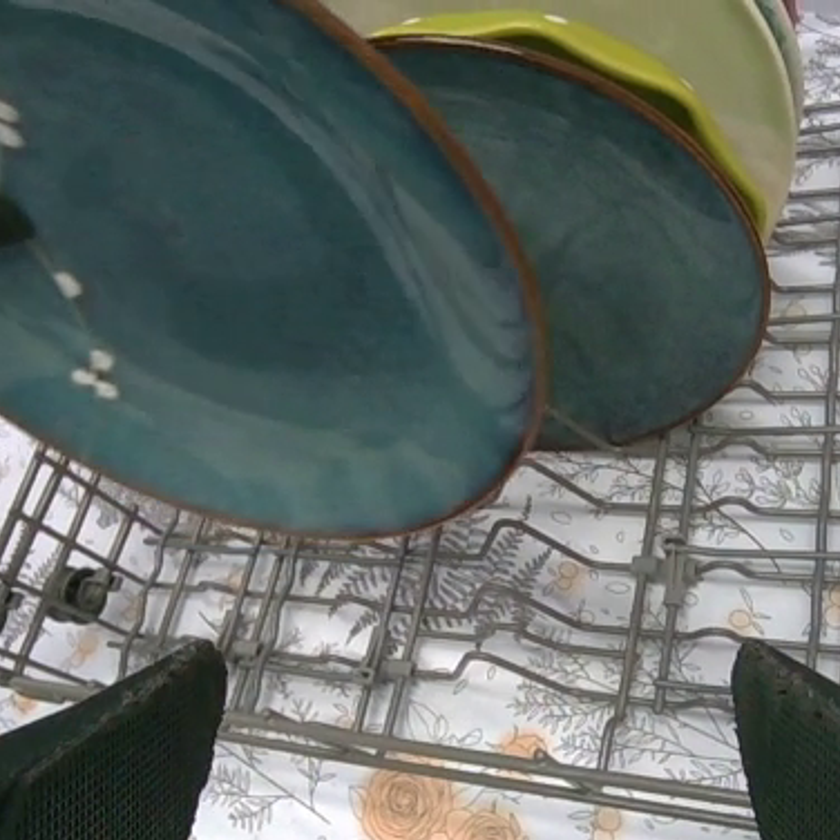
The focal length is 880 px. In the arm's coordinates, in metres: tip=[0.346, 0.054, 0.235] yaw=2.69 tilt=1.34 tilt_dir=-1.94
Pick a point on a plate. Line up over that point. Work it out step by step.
Plate: at (640, 235)
Spot straight below the gripper: (666, 835)
Gap right in the picture ≈ 0.027 m (measured in the arm's xy plane; from this camera angle, the point appears left of the landing spot)
Gap up in the picture ≈ 0.169 m
Picture right, in the arm's axes = (cos(yaw), sin(yaw)) = (cos(2.69), sin(2.69)) = (-0.900, 0.436)
Picture up, in the arm's axes = (-sin(yaw), cos(yaw)) = (-0.436, -0.900)
Move = gap right · picture right + gap up · picture up = 0.027 · (-0.900, 0.436) + 0.169 · (-0.436, -0.900) = (-0.098, -0.140) m
Target = tip + move = (0.346, 0.054) + (-0.098, -0.140) = (0.248, -0.086) m
Length of the move = √((-0.098)² + (-0.140)²) = 0.171 m
Lined up already (within 0.02 m)? 0.171 ≥ 0.02, so no
